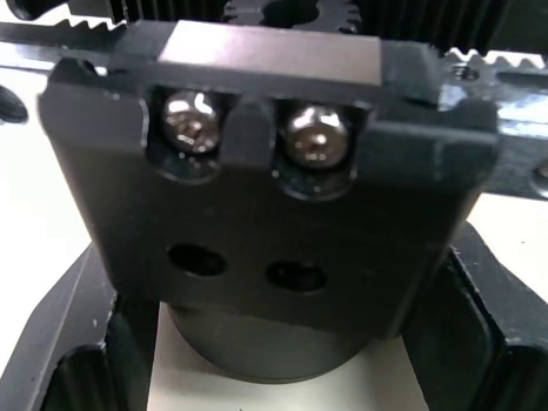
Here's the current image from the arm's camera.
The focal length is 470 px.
Query: Quick one: depth of the point at <539, 270>, in centimetres?
Result: 11
Query: how far away is the point at <402, 14> from the camera in this shot
Measure in centimetres.
Result: 7
Query: What is the depth value of the point at <426, 351>, in centimetres?
Result: 8
Query: Find the depth of the point at <538, 265>. Measure in centimetres.
Result: 11
Query: Say the depth of the point at <71, 327>. Measure in centimetres.
Result: 6
Query: What is the distance between the camera and the point at <134, 264>, in centimetres?
Result: 6
Query: camera to the point at <278, 388> distance pls
Measure in centimetres.
Result: 9
